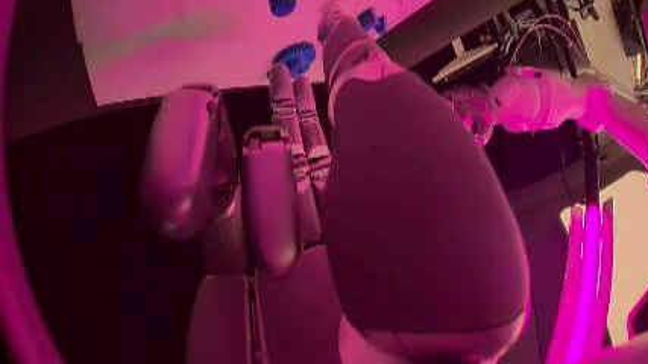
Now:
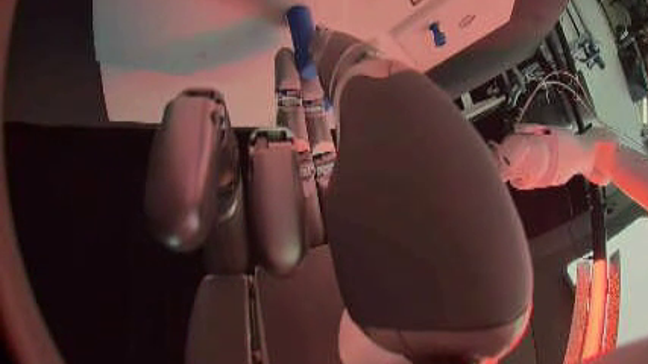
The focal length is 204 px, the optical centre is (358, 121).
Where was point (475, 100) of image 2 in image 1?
[467, 47]
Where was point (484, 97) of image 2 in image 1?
[477, 44]
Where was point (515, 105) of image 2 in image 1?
[507, 52]
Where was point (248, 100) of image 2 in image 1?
[232, 57]
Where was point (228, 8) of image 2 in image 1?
out of view
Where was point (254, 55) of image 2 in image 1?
[232, 6]
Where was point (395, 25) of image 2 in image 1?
out of view
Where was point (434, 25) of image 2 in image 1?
out of view
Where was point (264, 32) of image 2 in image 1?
out of view
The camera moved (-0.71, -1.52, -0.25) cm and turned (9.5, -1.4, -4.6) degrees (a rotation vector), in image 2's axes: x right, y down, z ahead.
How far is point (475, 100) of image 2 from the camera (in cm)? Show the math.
Match in image 1: (467, 47)
Lens distortion: too large to triangulate
Estimated depth ~ 147.1 cm
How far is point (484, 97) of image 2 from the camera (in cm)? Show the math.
Match in image 1: (477, 44)
Lens distortion: too large to triangulate
Estimated depth ~ 143.0 cm
